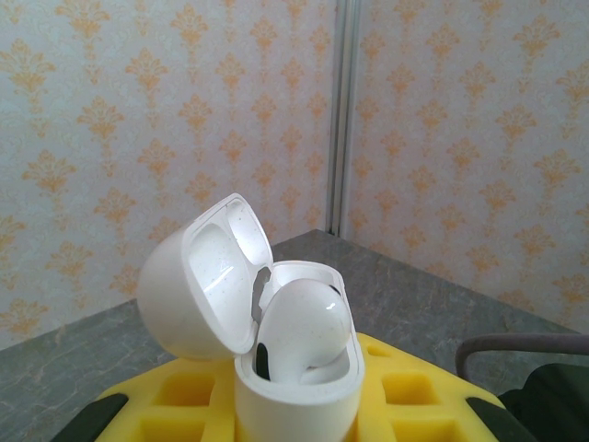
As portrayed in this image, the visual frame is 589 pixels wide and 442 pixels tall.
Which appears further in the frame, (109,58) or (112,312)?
(112,312)

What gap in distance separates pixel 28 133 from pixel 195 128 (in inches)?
8.97

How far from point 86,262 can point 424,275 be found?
568 mm

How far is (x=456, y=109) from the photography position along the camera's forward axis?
0.636 metres

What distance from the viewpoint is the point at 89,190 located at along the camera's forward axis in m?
0.498

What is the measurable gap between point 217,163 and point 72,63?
0.254m

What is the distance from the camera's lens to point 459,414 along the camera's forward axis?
5.6cm

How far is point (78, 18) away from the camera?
17.18 inches

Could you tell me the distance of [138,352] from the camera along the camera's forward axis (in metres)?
0.473

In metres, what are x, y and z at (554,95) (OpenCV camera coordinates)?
(0.392, -0.188, 0.532)

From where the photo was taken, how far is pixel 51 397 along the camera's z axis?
1.326ft

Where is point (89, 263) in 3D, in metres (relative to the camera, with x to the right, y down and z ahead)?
(-0.292, 0.061, 0.524)

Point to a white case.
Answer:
[294,405]

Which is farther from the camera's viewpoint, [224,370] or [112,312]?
[112,312]

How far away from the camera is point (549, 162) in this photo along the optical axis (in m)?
0.557

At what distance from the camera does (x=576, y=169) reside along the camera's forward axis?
0.535 meters

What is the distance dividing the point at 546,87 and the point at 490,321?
1.190 ft

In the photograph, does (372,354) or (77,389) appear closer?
(372,354)

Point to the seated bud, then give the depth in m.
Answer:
(307, 327), 0.056 m
